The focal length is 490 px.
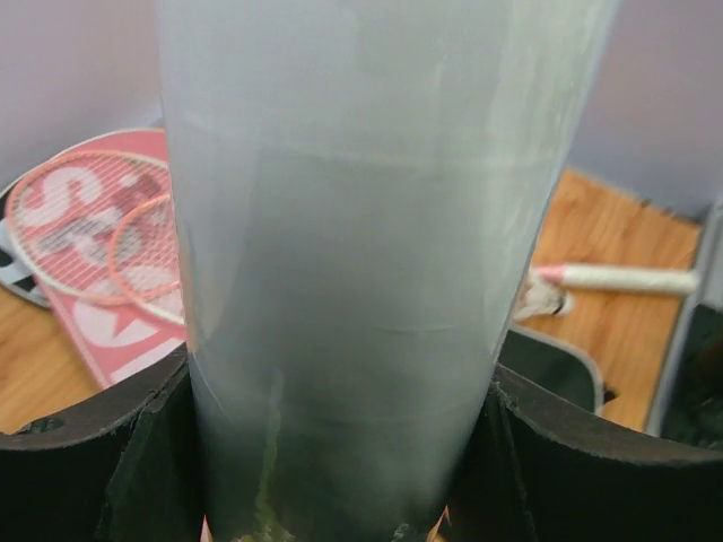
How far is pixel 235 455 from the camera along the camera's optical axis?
8.8cm

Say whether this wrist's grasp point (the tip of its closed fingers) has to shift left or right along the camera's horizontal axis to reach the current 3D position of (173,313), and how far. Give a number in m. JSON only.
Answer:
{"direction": "left", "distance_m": 0.174}

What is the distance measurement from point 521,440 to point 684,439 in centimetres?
50.8

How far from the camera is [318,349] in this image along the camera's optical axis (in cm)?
7.1

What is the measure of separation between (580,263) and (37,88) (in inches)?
26.66

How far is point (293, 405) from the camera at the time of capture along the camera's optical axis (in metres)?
0.08

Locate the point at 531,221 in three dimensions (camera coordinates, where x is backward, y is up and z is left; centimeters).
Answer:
(-7.2, 0.7, -2.4)

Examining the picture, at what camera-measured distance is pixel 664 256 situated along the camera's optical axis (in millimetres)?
642

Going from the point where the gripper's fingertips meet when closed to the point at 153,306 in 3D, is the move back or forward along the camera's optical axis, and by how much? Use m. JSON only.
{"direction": "forward", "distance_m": 0.317}

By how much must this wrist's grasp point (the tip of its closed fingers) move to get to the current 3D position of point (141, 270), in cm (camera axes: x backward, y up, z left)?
(-34.9, 1.9, 22.1)

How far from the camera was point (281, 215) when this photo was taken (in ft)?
0.21

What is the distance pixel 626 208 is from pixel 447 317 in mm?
719

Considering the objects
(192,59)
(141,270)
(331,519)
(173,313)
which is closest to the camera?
(192,59)

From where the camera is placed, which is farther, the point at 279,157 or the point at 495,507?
the point at 495,507

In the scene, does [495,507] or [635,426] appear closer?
[495,507]

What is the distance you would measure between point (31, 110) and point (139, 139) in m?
0.12

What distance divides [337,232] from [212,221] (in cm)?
1.9

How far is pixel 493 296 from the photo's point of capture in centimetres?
7.5

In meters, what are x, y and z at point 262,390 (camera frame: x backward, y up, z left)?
(-0.077, -0.019, 0.016)

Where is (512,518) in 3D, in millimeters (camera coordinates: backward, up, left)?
(-83, -42, -25)

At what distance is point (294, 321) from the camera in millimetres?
70

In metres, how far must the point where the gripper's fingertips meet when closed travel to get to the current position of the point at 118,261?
0.43

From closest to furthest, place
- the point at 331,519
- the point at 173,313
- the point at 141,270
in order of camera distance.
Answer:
the point at 331,519, the point at 173,313, the point at 141,270

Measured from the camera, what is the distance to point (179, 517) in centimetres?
9.7

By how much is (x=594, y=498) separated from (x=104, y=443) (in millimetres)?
63

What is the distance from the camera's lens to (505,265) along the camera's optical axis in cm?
7.3

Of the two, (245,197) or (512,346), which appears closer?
(245,197)
